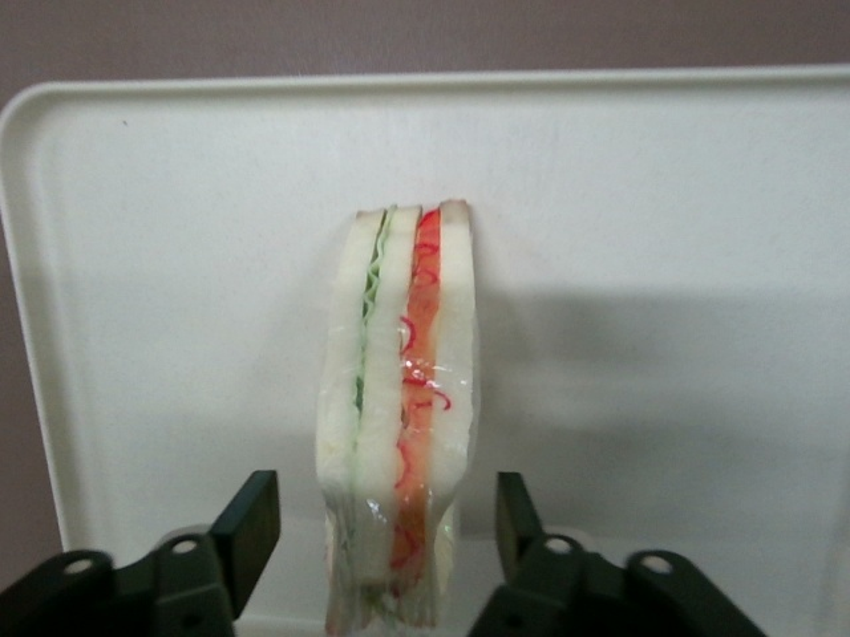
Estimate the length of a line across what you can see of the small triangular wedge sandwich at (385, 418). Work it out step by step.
Physical span ≈ 4.5 cm
Edge pixels: (316, 418), (474, 418)
Span in pixels = 474 - 316 = 158 px
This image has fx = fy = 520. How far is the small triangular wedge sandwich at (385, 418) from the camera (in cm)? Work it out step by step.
Depth = focal length × physical span / span in pixels = 520 × 4.5 / 158 = 14.8 cm
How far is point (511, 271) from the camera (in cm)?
21.3
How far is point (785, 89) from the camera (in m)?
0.189
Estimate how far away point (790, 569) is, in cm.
23.1
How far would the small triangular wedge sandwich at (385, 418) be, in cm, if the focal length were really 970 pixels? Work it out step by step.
Depth = focal length × physical span / span in pixels = 970 × 4.5 / 158 = 27.6 cm
